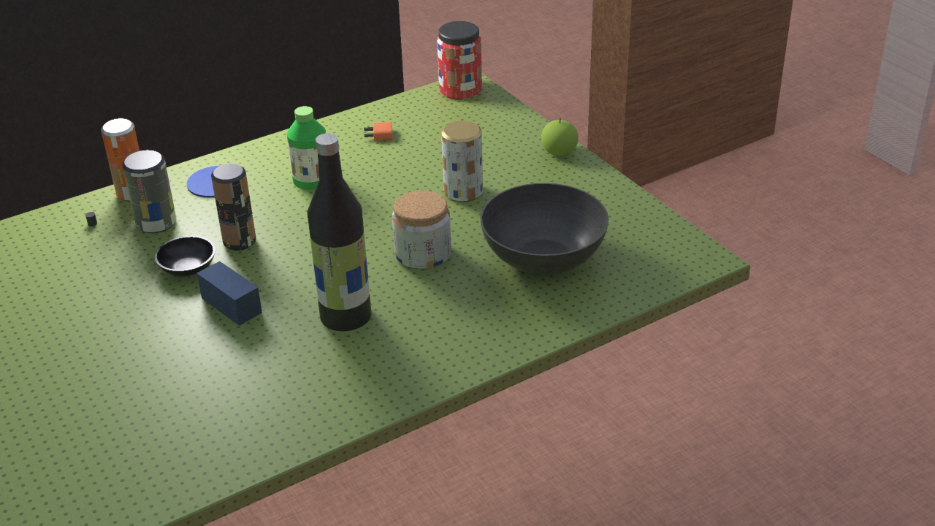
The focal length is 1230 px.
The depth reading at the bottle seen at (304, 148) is 2.05 metres.
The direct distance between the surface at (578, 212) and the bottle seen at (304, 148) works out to 0.47 metres.
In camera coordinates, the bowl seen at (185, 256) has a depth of 1.94 metres.
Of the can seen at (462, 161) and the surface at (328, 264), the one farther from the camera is the can seen at (462, 161).
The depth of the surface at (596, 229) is 1.92 metres.
